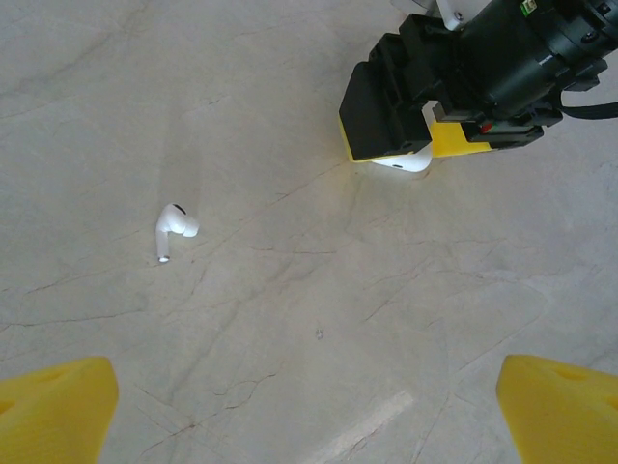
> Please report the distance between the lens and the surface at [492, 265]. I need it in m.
0.308 meters.
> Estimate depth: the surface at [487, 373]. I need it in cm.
27.7 centimeters.
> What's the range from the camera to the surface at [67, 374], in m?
0.082 meters.
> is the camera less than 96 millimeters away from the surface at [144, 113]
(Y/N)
N.
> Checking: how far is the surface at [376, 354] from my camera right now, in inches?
9.8 inches.
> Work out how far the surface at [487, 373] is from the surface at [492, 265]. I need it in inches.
3.4 inches.
